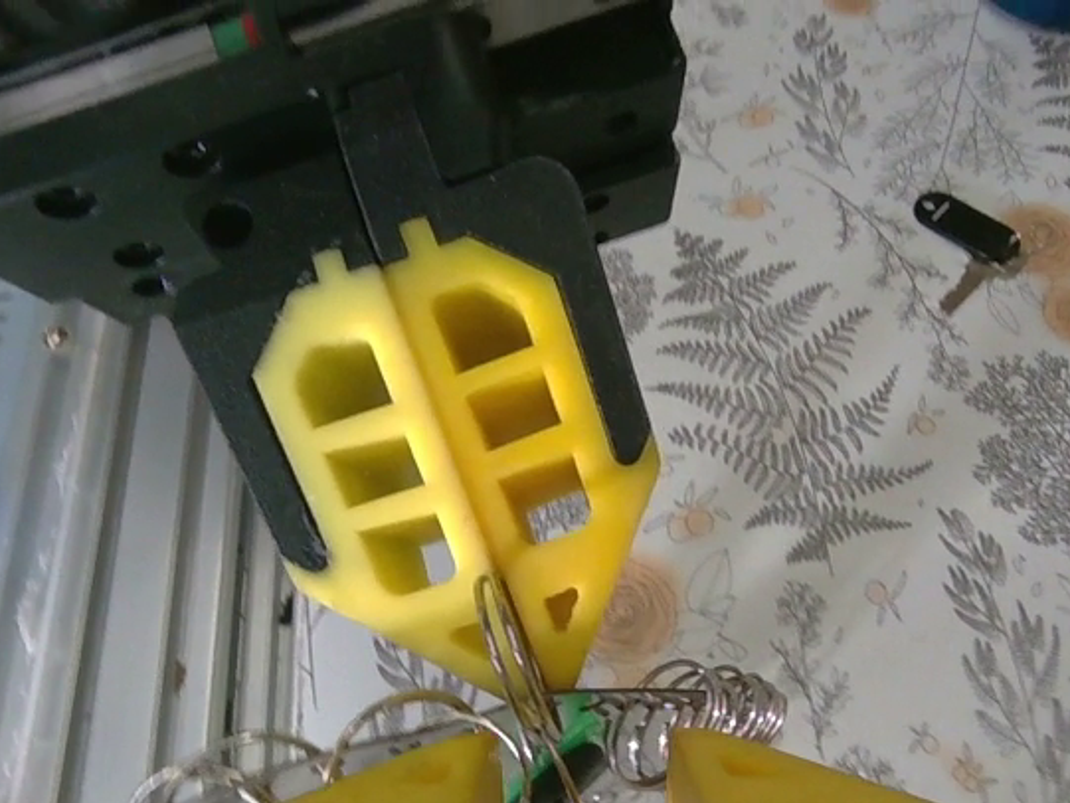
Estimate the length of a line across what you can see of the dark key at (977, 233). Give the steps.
Physical span ~ 4.9 cm
Opposite edges: (920, 196), (1015, 258)
Span in the image = sqrt((1015 - 920)**2 + (258 - 196)**2) = 113 px
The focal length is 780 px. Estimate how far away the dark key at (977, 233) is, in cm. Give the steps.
Depth = focal length * physical span / span in the image = 780 * 4.9 / 113 = 33.8 cm
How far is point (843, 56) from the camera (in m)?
0.39
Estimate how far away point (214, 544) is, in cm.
28.3
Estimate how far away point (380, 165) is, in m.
0.09
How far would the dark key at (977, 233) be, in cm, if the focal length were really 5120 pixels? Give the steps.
Depth = focal length * physical span / span in the image = 5120 * 4.9 / 113 = 222.0 cm
